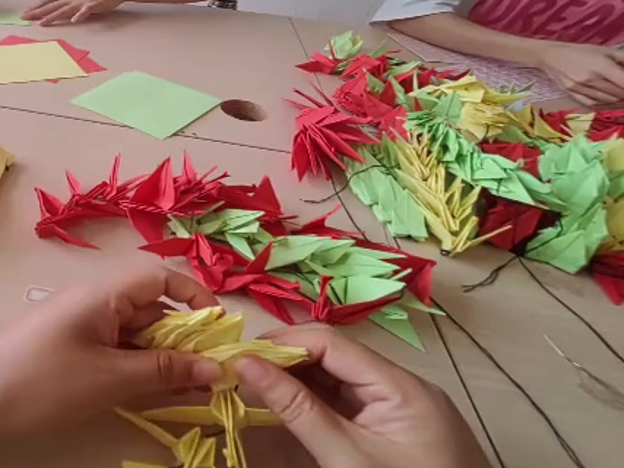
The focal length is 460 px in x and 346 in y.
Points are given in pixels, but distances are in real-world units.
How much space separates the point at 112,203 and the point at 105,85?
251 mm

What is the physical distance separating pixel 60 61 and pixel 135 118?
0.167m

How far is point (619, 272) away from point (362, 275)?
0.232 m

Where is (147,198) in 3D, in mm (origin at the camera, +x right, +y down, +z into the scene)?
(-107, -27, 341)

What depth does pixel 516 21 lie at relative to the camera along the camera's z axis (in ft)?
3.186

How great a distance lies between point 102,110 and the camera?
0.438 m

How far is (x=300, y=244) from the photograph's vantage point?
1.194ft

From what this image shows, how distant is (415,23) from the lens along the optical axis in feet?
3.030

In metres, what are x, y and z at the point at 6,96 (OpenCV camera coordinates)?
(-0.288, -0.176, 0.395)

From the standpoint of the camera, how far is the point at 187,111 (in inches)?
19.39

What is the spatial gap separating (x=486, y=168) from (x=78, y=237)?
34.2 cm

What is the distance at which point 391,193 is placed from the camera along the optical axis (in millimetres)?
469

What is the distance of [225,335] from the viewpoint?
243mm

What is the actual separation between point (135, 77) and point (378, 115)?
10.87 inches

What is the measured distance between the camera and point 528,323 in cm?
44.4

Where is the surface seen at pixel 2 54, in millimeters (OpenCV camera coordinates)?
(-341, -277, 447)

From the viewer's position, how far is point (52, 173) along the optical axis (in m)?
0.342
